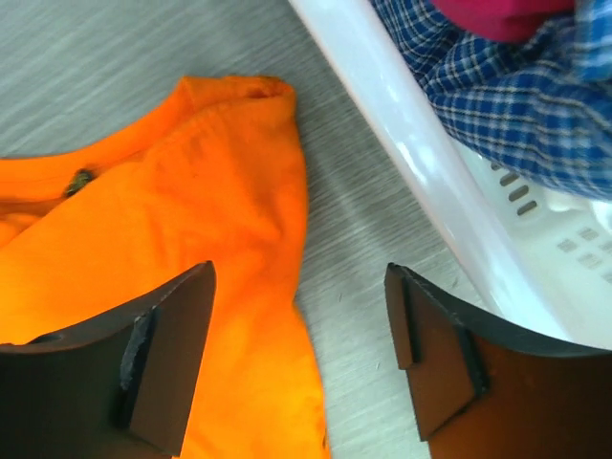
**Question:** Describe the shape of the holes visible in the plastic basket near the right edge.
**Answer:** The holes are small, elongated slots with rounded ends.

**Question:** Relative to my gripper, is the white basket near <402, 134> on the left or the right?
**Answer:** right

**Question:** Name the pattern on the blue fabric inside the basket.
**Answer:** A checked pattern with light lines

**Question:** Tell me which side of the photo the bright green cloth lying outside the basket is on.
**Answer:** The cloth lying outside the basket is on the left side, but it is bright orange, not green.

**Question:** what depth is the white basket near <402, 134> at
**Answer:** 0.085 m

